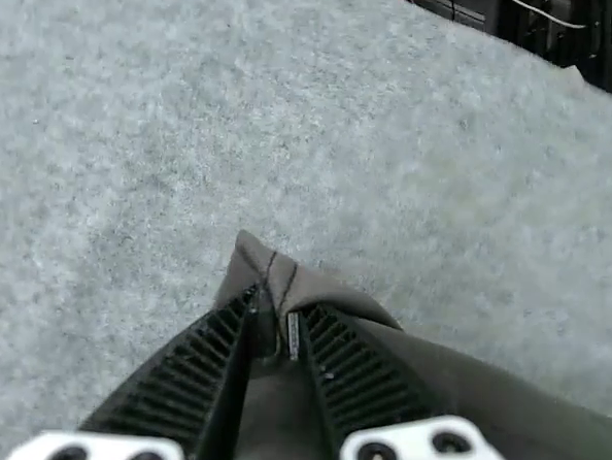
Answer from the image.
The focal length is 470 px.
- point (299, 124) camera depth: 9.8 in.
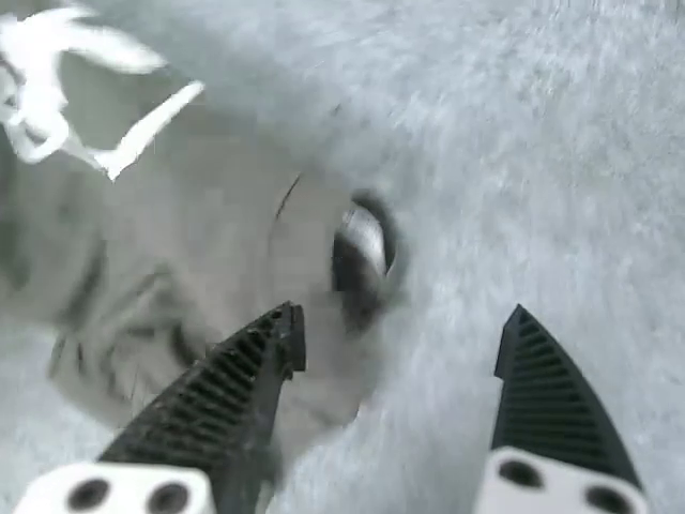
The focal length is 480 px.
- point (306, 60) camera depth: 8.2 in.
